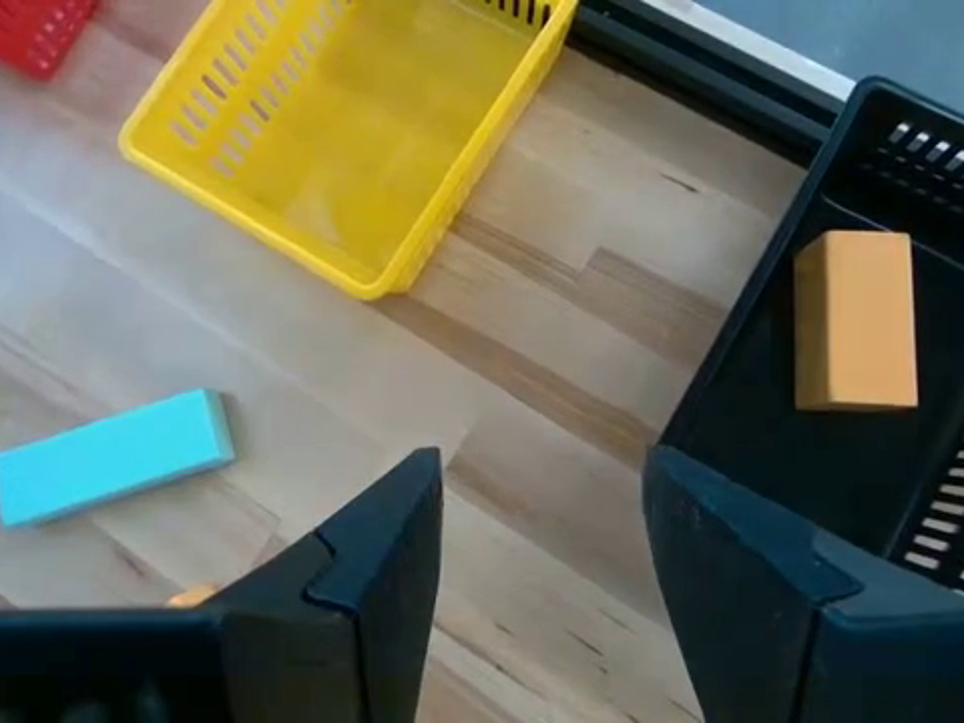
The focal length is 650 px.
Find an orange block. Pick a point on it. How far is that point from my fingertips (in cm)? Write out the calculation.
Where the fingertips would meet: pixel (551, 475), depth ≈ 10.9 cm
Orange block: pixel (854, 318), depth ≈ 22.0 cm
Ahead = object depth − fingertip depth = 22.0 − 10.9 = 11.1 cm
Right of the fingertips ≈ 11.4 cm
Down from the fingertips ≈ -3.4 cm
Straight-line distance = √(ahead² + right² + down²) = √(11.1² + 11.4² + (-3.4)²) = 16.3 cm
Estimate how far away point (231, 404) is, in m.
0.265
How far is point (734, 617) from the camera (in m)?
0.075
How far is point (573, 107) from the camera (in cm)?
27.4
